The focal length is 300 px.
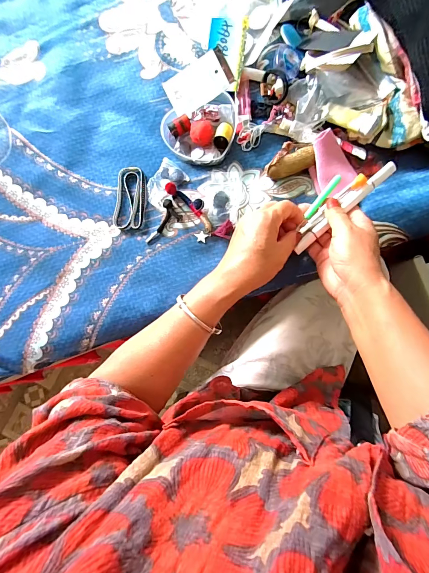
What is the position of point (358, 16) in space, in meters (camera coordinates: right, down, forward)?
(0.181, -0.339, 0.371)

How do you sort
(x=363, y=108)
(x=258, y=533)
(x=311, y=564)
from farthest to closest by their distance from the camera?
(x=363, y=108) → (x=258, y=533) → (x=311, y=564)

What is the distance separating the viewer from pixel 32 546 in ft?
0.49

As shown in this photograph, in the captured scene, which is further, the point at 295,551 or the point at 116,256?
the point at 116,256

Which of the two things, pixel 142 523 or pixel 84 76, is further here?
pixel 84 76

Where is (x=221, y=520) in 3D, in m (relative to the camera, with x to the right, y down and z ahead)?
(0.004, 0.135, 0.171)

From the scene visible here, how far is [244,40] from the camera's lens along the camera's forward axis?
1.298 feet

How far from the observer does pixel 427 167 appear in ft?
1.25

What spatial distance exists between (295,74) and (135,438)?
46.5 centimetres

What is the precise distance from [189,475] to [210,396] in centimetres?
21.1

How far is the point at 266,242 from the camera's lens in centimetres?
31.2

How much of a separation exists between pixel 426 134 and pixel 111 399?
45.1cm

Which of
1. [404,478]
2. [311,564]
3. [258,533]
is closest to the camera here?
[311,564]

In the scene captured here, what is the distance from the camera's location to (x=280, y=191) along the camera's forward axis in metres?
0.40

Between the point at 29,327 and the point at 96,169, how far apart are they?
243 millimetres

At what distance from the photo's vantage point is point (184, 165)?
0.42 meters

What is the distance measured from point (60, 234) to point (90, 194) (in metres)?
0.07

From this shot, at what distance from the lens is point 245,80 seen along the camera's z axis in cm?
40.7

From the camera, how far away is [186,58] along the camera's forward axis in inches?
16.75

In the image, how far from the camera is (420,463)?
238mm

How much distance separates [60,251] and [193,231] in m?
0.20

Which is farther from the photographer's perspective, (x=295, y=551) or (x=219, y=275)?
(x=219, y=275)

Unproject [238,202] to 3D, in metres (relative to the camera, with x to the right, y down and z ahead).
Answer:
(0.032, -0.114, 0.403)
